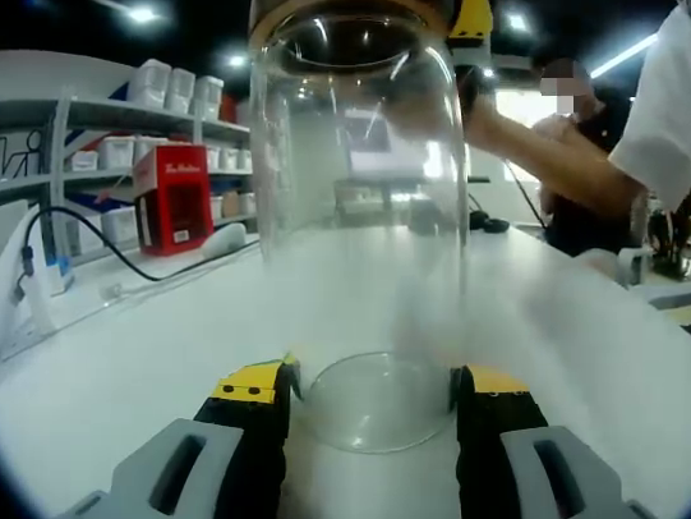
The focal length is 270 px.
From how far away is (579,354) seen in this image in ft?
0.358

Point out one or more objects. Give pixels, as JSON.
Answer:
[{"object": "clear coffee can", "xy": [359, 228]}, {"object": "white table", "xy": [115, 363]}]

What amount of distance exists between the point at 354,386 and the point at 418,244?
0.053 meters

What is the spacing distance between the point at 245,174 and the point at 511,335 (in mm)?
3265

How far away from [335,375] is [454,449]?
0.187 ft

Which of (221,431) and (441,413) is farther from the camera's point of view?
(441,413)

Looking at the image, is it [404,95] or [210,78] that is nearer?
[404,95]

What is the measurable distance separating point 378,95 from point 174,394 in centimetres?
17.8

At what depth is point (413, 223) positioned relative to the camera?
0.079m

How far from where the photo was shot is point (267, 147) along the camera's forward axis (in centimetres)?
7.9

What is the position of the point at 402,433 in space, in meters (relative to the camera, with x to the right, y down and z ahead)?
(0.021, 0.067, 0.087)

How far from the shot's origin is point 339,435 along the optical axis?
0.090 meters

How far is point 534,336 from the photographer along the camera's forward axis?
14.2 centimetres

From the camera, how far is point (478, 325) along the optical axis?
17.2cm

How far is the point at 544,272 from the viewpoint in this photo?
9.54 inches

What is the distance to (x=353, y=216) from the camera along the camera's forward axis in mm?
78

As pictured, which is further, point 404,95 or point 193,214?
point 193,214

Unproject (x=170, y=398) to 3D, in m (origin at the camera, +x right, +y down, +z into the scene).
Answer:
(-0.104, 0.079, 0.118)
